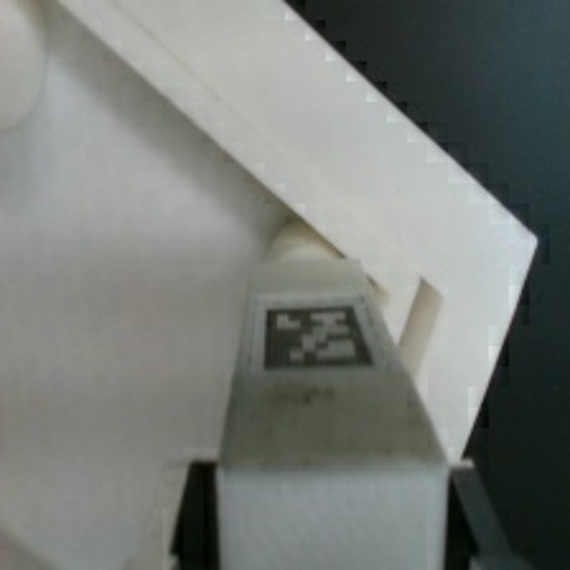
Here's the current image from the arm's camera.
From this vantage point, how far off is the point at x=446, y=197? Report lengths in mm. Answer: 111 mm, roughly.
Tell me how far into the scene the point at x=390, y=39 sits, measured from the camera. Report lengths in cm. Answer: Maybe 13.2 cm.
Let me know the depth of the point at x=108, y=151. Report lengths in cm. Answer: Depth: 13.7 cm.
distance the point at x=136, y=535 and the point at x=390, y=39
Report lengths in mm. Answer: About 140 mm.
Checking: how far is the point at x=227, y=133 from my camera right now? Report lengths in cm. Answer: Its depth is about 11.0 cm.
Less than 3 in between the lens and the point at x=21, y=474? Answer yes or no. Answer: No
